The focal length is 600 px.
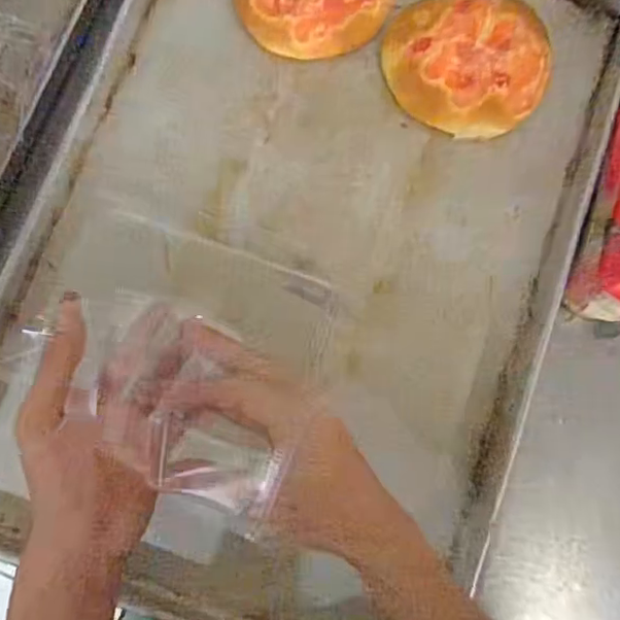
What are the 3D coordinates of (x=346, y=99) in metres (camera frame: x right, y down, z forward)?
(0.031, -0.179, 0.514)

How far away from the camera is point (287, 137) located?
50.7 centimetres

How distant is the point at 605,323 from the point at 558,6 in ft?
0.917

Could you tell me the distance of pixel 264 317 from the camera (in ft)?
1.592

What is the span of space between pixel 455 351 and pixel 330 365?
0.339 feet

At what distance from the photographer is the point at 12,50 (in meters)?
0.489

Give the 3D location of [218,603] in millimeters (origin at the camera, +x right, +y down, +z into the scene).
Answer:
(-68, 218, 452)

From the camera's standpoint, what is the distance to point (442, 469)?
0.483 m

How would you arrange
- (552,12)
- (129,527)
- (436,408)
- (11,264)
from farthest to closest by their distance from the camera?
(552,12), (436,408), (11,264), (129,527)

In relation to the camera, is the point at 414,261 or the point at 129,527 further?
the point at 414,261

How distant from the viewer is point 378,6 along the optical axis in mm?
508

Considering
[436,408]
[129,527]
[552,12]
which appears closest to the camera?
[129,527]

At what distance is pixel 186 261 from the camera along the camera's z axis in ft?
1.582

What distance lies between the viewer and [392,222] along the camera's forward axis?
0.510 meters

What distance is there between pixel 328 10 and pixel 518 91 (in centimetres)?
16.9

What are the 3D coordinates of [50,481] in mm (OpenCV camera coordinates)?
(-135, 89, 309)

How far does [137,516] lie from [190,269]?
0.208 m

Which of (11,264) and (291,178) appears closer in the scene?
(11,264)

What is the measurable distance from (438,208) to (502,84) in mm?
109

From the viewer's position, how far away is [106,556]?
1.054 ft

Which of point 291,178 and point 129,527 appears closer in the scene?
point 129,527

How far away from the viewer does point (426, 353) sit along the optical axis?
1.631 feet

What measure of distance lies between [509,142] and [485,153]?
0.87 inches
